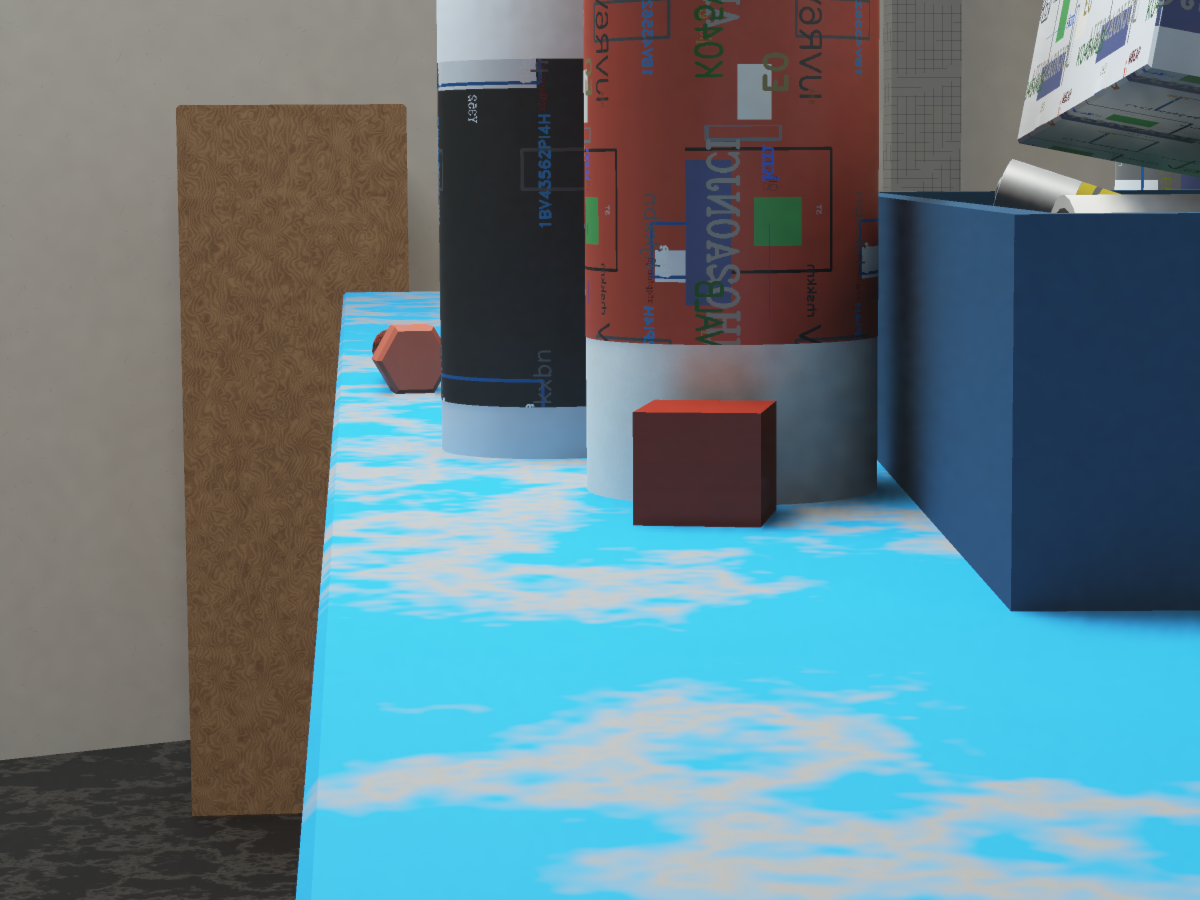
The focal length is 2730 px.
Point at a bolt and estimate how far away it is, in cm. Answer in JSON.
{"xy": [409, 358], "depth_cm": 101.3}
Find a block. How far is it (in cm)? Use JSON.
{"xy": [704, 463], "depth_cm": 63.9}
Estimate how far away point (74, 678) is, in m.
4.07
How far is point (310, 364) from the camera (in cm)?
360.7
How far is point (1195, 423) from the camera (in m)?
0.51
